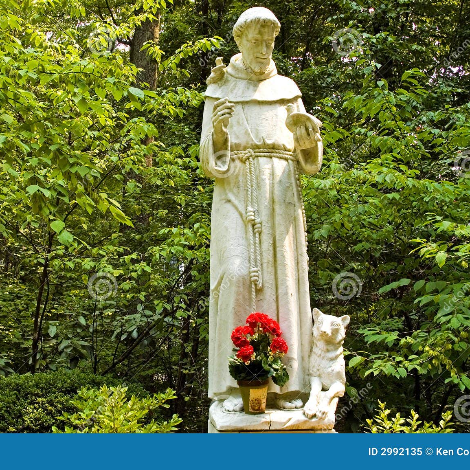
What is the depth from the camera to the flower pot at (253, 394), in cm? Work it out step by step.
Edge pixels: (253, 380), (253, 414)
Actual span across the line of sight ≈ 20.1 cm
Span in the image = 414 - 380 = 34 px
Focal length ≈ 640 px
Depth = focal length · actual span / span in the image = 640 · 20.1 / 34 = 378.4 cm
